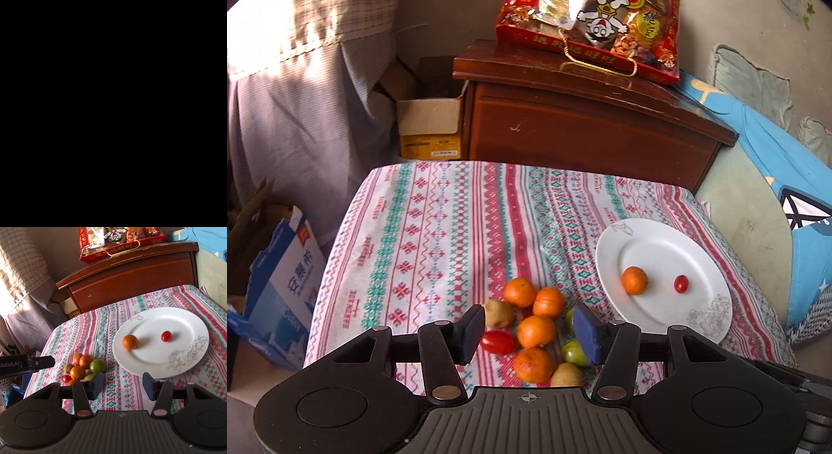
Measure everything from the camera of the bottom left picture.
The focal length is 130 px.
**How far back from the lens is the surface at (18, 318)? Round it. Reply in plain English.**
The surface at (18, 318) has a depth from the camera of 21in.

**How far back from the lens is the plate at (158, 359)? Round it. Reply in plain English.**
The plate at (158, 359) has a depth from the camera of 9in.

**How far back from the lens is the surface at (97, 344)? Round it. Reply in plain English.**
The surface at (97, 344) has a depth from the camera of 13in.

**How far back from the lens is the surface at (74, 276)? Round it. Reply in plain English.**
The surface at (74, 276) has a depth from the camera of 15in.

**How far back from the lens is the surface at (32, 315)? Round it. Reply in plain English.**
The surface at (32, 315) has a depth from the camera of 21in.

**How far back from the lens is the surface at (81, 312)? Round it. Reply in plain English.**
The surface at (81, 312) has a depth from the camera of 19in.

